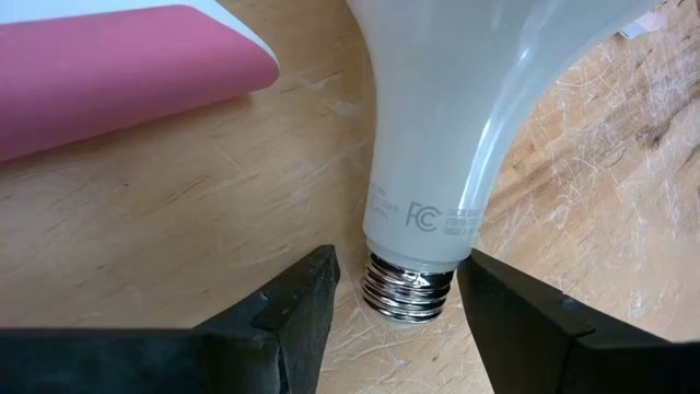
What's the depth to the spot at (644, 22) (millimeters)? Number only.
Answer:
196
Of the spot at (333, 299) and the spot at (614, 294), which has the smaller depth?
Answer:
spot at (333, 299)
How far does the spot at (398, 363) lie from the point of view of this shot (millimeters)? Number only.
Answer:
119
